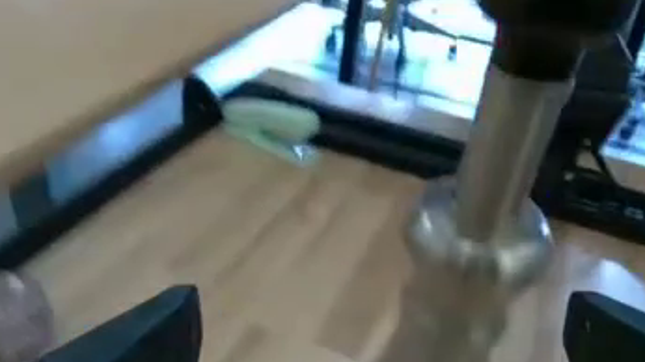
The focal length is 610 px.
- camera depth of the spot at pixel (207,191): 61.8 centimetres
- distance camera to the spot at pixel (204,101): 73.5 centimetres
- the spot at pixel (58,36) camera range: 73.3 centimetres
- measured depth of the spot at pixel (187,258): 52.5 centimetres
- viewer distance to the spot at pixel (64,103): 58.8 centimetres
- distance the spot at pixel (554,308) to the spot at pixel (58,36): 63.2 centimetres
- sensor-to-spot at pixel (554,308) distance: 52.6 centimetres
